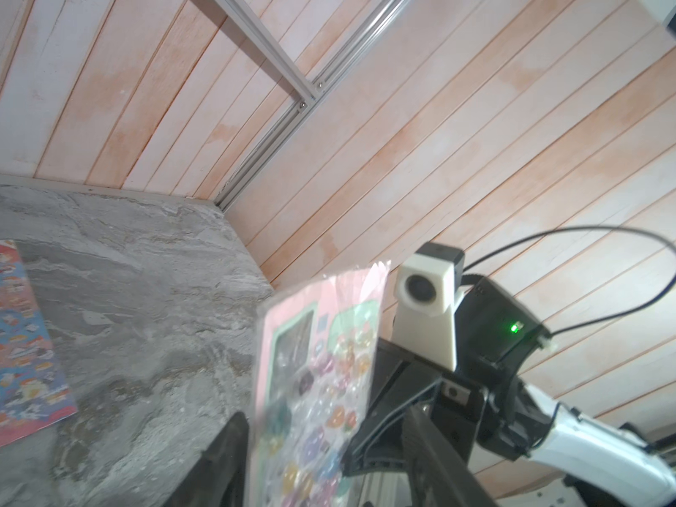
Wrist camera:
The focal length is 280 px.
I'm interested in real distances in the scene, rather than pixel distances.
<question>Work out how far the point at [449, 107] is from the point at [292, 171].</question>
<answer>roughly 40.2 cm</answer>
<question>Work out how far the point at [633, 336] is from the point at [585, 30].</question>
<answer>roughly 57.6 cm</answer>
<question>Work out how far the point at [315, 182] is from the point at [216, 391].</question>
<answer>roughly 50.8 cm</answer>
